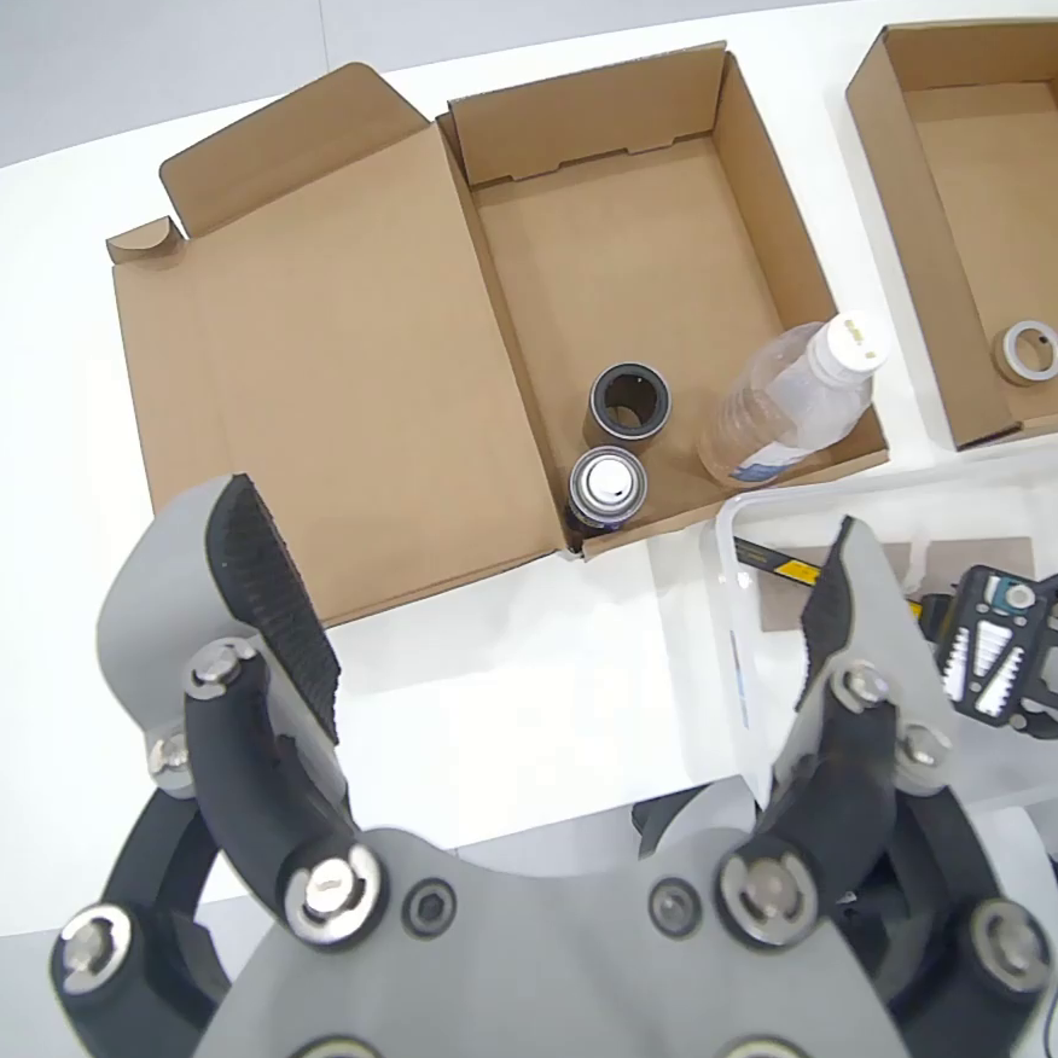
If the bottle at (803, 390) were pushed a little toward the right edge of the frame, would it get farther from the centre?
yes

Is a small rightward camera yaw a good way to centre the bottle at (803, 390)?
yes

